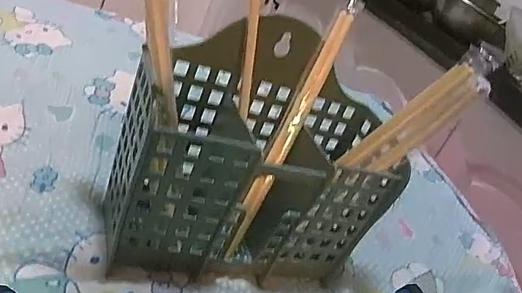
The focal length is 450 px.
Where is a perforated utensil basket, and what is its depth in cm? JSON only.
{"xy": [180, 180], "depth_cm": 24.2}
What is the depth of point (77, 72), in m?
0.453
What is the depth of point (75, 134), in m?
0.370
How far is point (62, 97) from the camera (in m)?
0.406
